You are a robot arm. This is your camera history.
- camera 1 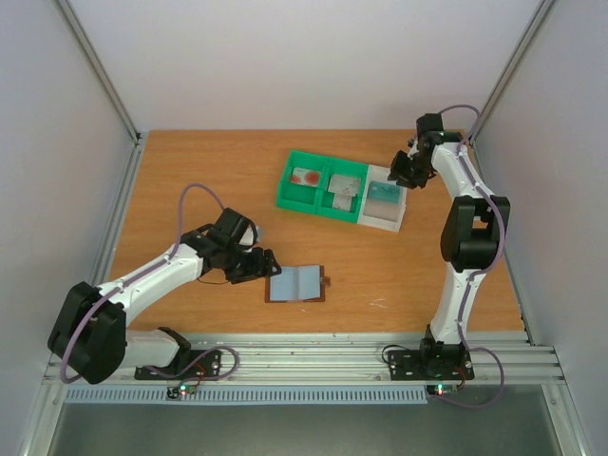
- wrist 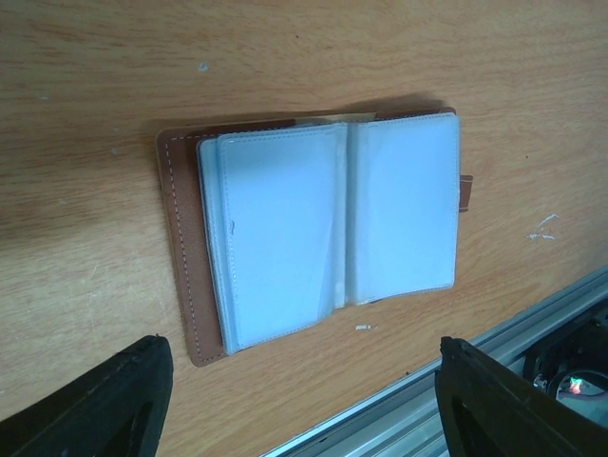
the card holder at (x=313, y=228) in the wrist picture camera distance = 6.6 inches
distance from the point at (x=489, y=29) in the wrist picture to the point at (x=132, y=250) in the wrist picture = 8.7 inches
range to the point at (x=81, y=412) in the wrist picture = 2.5 inches
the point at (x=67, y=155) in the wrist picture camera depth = 4.8 inches
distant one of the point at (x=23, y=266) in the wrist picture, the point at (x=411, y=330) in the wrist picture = The point at (x=411, y=330) in the wrist picture
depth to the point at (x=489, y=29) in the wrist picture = 8.2 inches
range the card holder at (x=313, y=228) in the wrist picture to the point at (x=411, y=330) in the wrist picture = 5.0 inches
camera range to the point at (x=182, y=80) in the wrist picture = 5.3 inches
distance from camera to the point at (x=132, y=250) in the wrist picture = 5.5 inches
